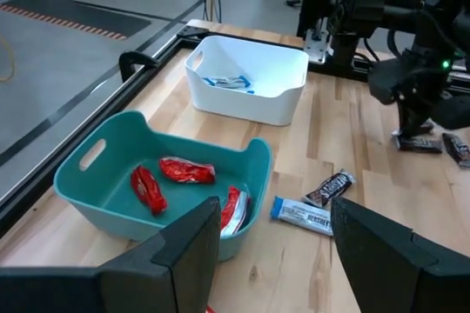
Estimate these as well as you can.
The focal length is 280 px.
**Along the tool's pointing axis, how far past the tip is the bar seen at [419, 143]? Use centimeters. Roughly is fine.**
35 centimeters

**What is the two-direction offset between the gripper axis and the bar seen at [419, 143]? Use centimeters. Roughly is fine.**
right by 27 centimeters / down by 8 centimeters

